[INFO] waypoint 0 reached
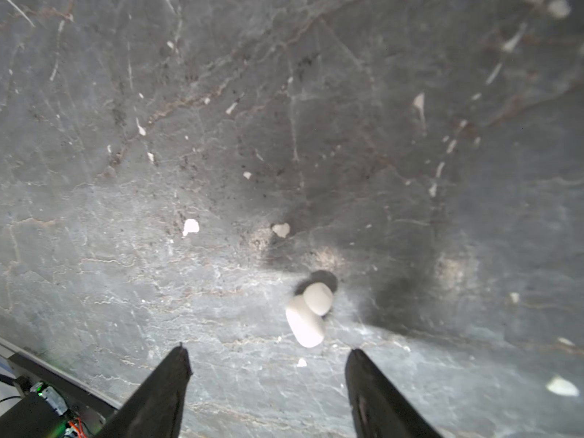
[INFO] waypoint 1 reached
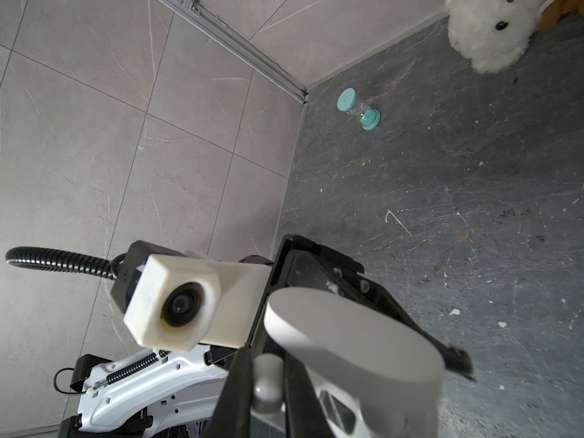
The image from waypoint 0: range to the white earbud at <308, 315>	112 mm
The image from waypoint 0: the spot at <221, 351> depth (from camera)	151 mm
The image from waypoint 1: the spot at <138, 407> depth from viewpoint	289 mm
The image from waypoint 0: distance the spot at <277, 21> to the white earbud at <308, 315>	109 mm
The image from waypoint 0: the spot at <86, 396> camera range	248 mm
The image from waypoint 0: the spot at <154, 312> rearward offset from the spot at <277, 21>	78 mm
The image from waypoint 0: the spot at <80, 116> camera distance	125 mm
